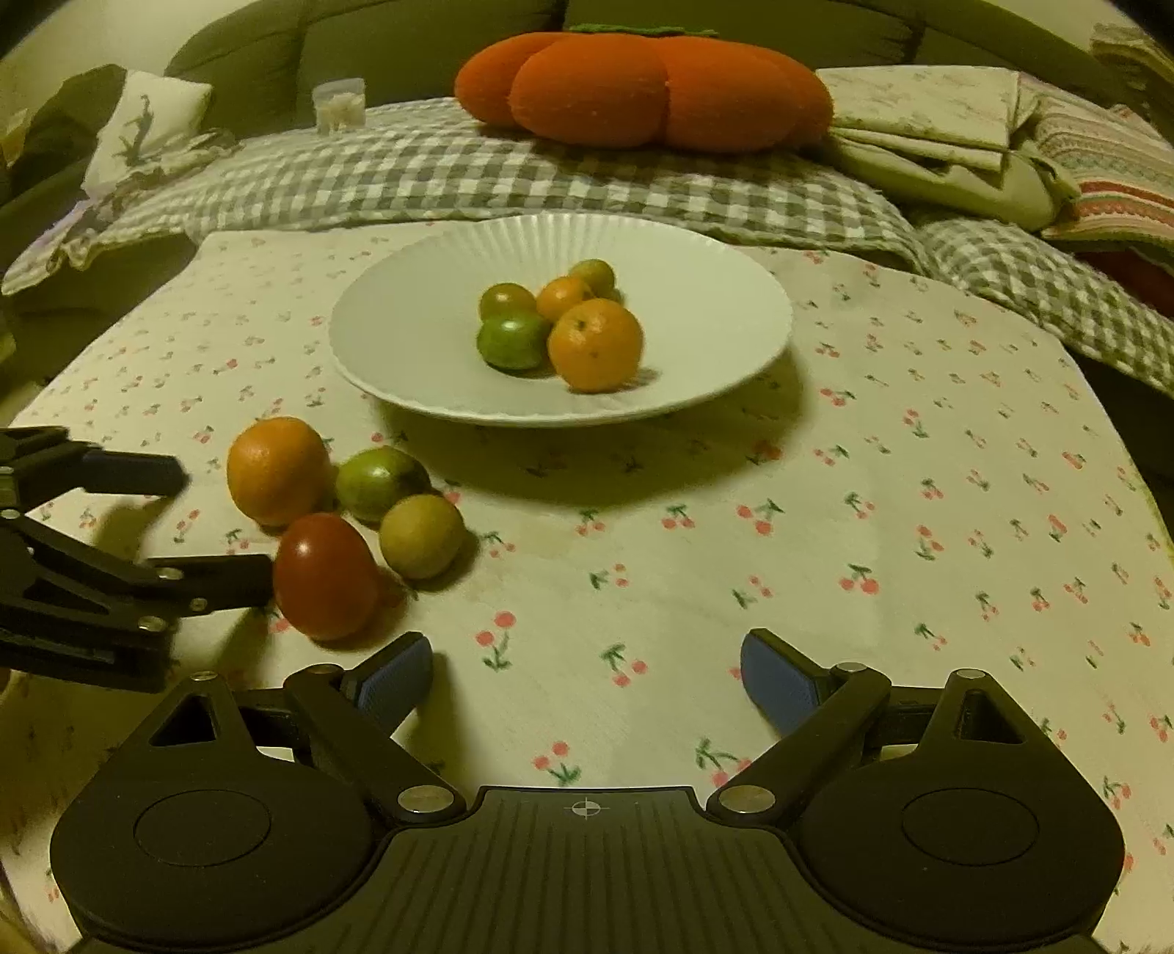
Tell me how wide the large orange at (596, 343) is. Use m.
0.036 meters

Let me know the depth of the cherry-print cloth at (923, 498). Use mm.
198 millimeters

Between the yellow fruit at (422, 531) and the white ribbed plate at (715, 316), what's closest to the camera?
the yellow fruit

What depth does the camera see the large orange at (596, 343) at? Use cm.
19.3 centimeters

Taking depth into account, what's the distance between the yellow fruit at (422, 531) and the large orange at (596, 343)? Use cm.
9.1 centimeters

